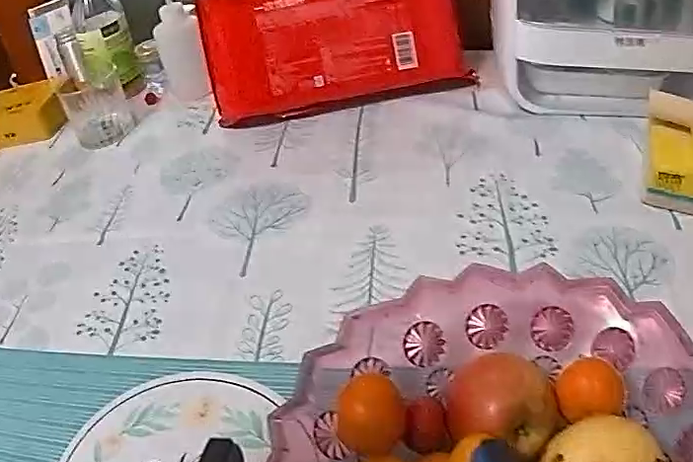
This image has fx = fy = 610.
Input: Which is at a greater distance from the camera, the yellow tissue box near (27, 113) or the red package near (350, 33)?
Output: the yellow tissue box
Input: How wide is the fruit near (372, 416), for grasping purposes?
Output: 3.7 cm
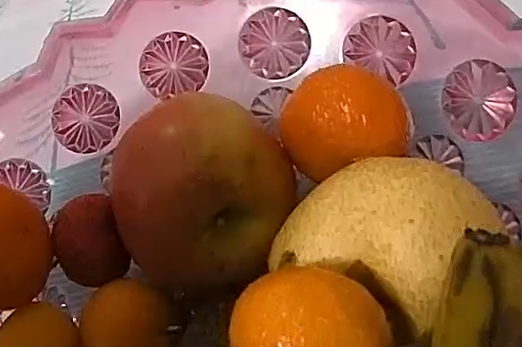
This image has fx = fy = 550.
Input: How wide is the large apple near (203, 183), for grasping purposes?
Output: 6.2 cm
